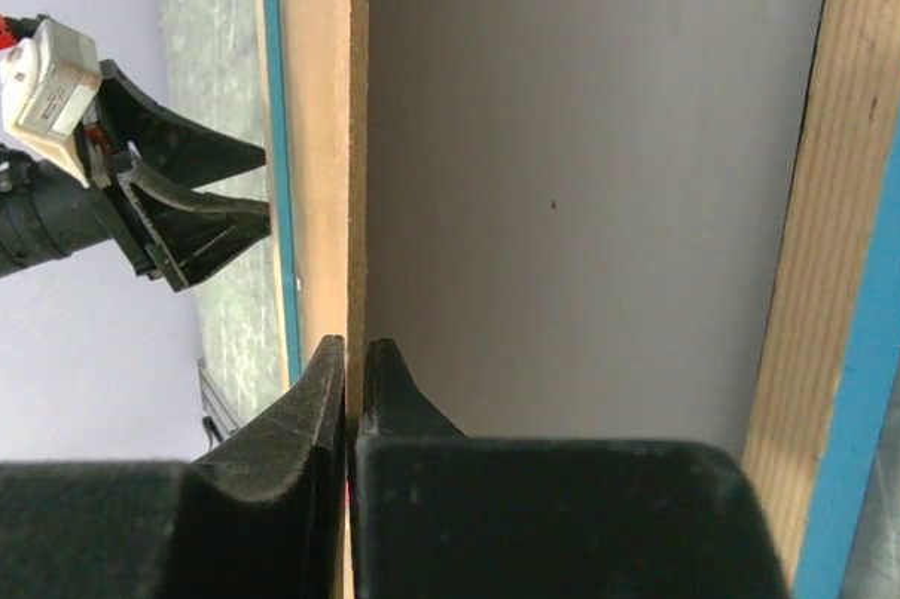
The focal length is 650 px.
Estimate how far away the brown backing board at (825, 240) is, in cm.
12.7
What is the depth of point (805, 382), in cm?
14.0
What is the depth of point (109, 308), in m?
0.808
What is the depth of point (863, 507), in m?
0.133
